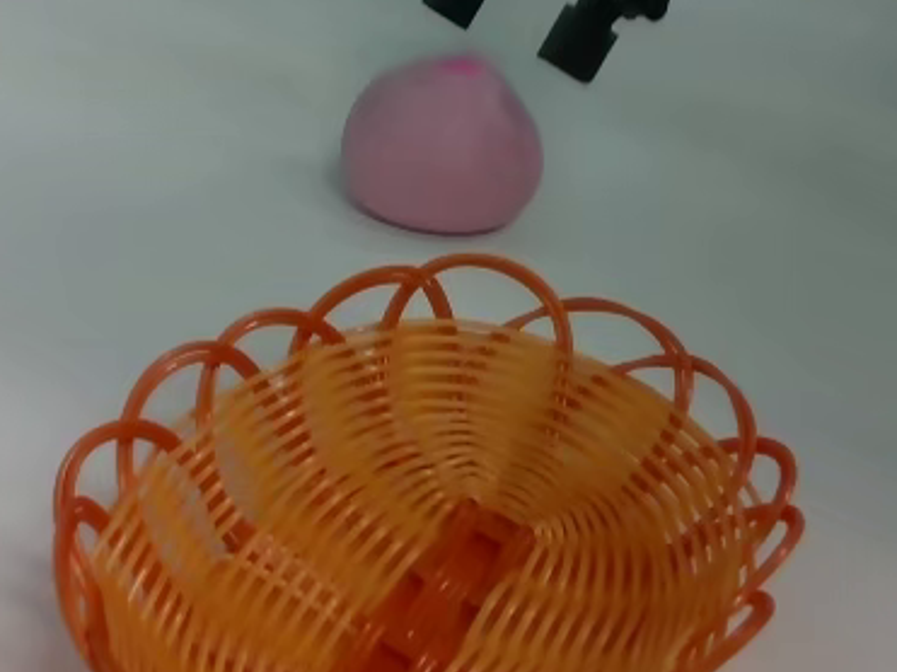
**To grasp the peach, what opening width is needed, in inches? Round it. Format: JSON**
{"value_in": 2}

**camera to the basket distance pls
Report lengths in inches. Round it. Format: JSON**
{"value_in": 12}

